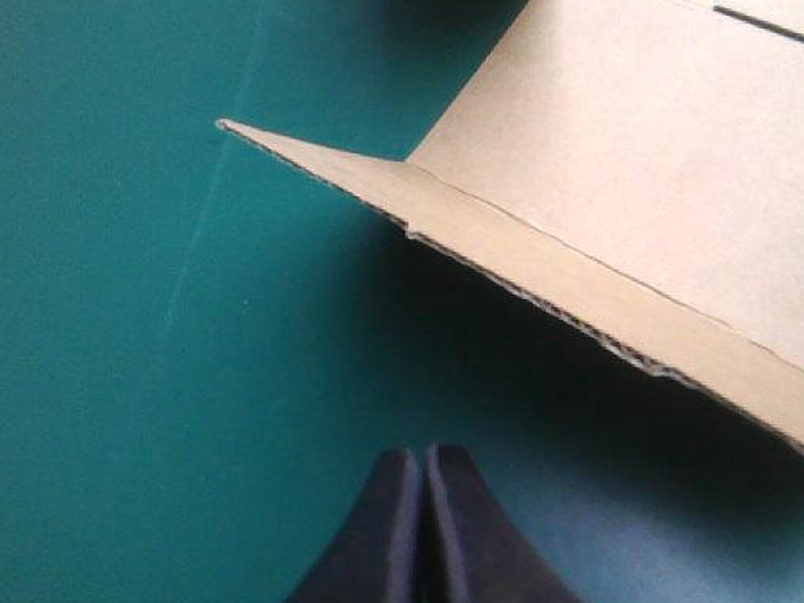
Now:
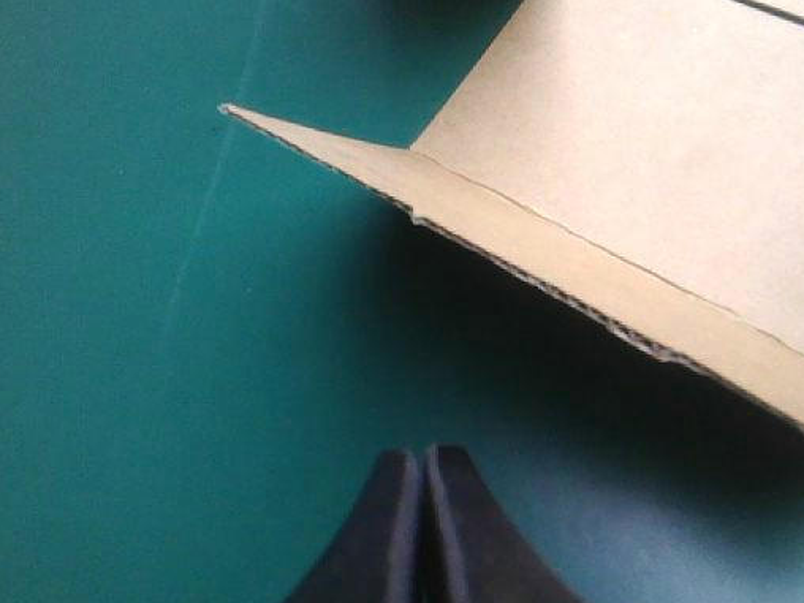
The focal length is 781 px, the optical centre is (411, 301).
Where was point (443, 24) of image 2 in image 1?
[440, 37]
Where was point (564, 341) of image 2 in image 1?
[558, 352]
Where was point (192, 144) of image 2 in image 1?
[190, 156]
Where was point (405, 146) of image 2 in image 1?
[402, 159]
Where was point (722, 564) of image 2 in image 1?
[715, 575]
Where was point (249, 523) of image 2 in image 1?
[244, 533]
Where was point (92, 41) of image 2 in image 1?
[91, 54]
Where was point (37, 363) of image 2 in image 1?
[34, 373]
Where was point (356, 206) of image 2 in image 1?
[351, 220]
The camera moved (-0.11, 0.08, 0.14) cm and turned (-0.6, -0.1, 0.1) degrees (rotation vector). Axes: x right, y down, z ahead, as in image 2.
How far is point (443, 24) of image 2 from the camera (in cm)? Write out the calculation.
Same point in image 1: (440, 37)
Lens distortion: small
With the camera's turn undone = (440, 37) rotated by (0.6, 0.1, -0.1) degrees = (441, 28)
Shift in y = 28 − 24 = 4 px, too small to triangulate
Depth by eye ≈ 28.7 cm
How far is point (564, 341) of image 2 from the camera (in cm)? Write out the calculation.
Same point in image 1: (558, 352)
Lens distortion: small
With the camera's turn undone = (558, 352) rotated by (0.6, 0.1, -0.1) degrees = (559, 344)
Shift in x = 559 − 564 = -5 px, too small to triangulate
Depth by eye ≈ 23.2 cm
